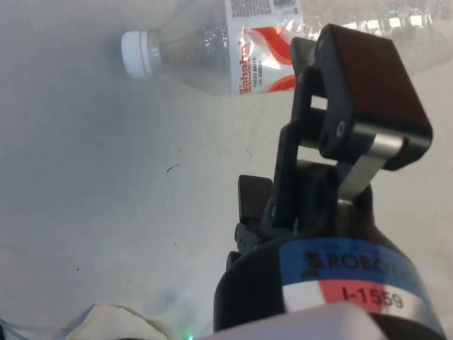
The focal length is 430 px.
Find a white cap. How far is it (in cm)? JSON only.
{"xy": [134, 40], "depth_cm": 29.5}
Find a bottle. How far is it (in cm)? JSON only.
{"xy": [224, 46], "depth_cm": 27.8}
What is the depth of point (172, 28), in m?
0.302
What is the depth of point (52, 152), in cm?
40.6
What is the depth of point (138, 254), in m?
0.529
